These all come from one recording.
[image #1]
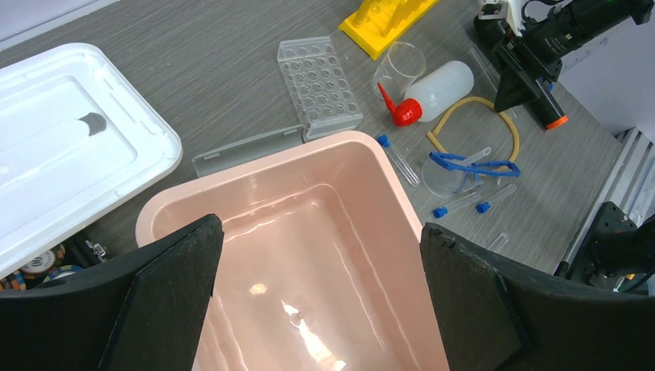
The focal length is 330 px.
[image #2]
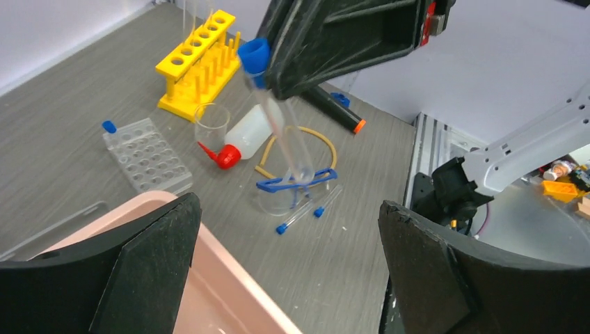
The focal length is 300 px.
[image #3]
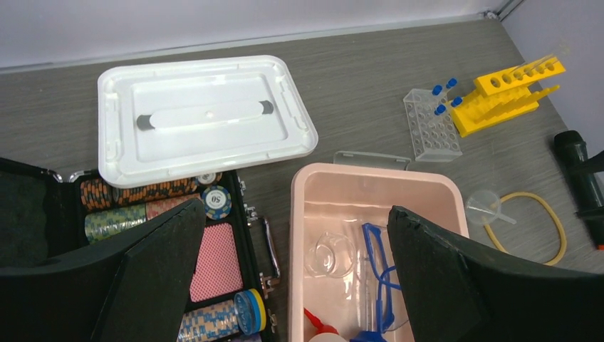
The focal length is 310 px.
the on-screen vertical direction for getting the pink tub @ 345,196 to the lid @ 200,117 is up
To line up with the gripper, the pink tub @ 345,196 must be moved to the left in this image.
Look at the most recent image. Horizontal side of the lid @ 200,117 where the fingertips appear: right
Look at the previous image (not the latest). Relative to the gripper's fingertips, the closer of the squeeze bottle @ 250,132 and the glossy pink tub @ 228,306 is the glossy pink tub.
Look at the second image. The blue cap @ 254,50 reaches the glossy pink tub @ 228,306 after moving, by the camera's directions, 2.6 inches left, 8.6 inches down and 9.7 inches forward.
